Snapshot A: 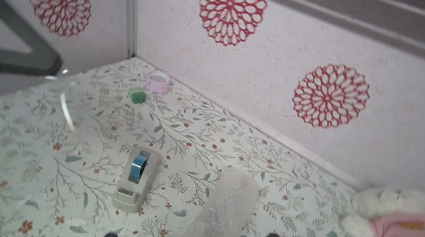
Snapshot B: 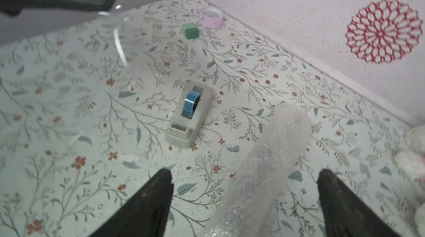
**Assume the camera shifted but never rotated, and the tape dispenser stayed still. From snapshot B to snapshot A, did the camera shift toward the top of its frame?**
yes

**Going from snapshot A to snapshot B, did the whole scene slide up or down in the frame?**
up

